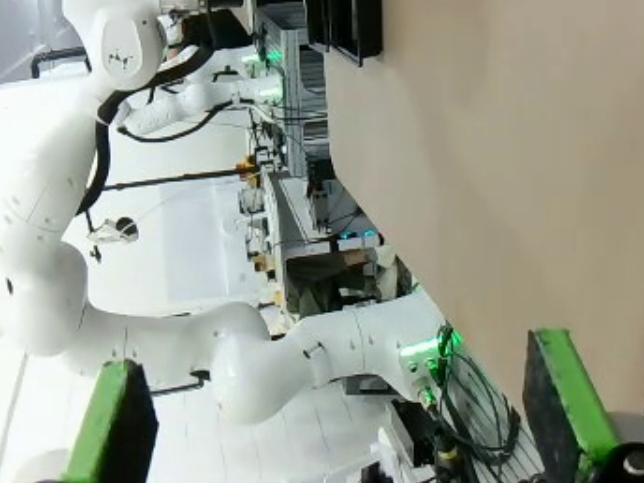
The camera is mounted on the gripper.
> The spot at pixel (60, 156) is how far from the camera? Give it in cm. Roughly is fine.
91
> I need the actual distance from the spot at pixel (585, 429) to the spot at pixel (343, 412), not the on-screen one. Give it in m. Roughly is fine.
3.65
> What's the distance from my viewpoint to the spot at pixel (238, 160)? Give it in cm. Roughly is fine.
324
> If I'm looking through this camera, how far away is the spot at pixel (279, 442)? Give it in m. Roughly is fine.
3.39
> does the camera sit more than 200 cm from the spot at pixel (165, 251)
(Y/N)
Y
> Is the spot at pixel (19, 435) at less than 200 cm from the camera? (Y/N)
N
